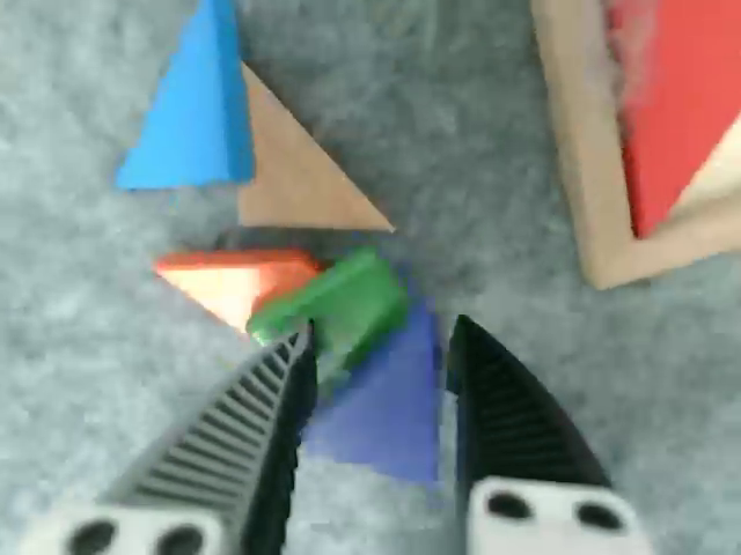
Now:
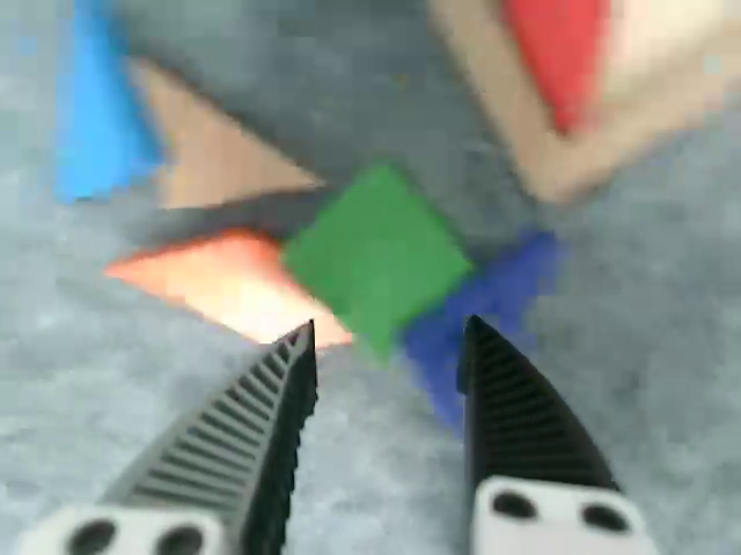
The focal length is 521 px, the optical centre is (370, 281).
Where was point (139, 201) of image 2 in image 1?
[198, 206]
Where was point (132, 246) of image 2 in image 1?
[178, 248]
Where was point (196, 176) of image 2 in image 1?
[273, 198]
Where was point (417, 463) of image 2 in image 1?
[407, 503]
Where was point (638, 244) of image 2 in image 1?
[663, 337]
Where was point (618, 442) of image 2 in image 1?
hidden
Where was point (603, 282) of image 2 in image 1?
[623, 365]
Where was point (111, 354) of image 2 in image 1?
[125, 350]
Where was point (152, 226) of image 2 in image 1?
[204, 232]
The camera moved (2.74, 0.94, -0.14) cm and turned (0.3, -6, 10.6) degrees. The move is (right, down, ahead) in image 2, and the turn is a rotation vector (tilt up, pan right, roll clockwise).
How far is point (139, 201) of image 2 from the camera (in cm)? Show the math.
Same point in image 1: (198, 206)
Lens distortion: small
Without the rotation = (198, 206) rotated by (-0.3, 6, -10.6) degrees = (246, 238)
Disparity in x = 246 - 139 = 107 px
Pixels from centre = 246 - 370 = -124 px
Depth = (focal length × move right - pixels from centre × move ahead) / disparity = (521 × 2.74 - (-124) × (-0.14)) / 107 = (1427.54 - 17.36) / 107 = 1410.18 / 107 = 13.2 cm
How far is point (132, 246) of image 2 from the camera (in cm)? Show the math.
Same point in image 1: (178, 248)
Lens distortion: small
Without the rotation = (178, 248) rotated by (-0.3, 6, -10.6) degrees = (235, 282)
Disparity in x = 235 - 132 = 103 px
Pixels from centre = 235 - 370 = -135 px
Depth = (focal length × move right - pixels from centre × move ahead) / disparity = (521 × 2.74 - (-135) × (-0.14)) / 103 = (1427.54 - 18.9) / 103 = 1408.64 / 103 = 13.7 cm
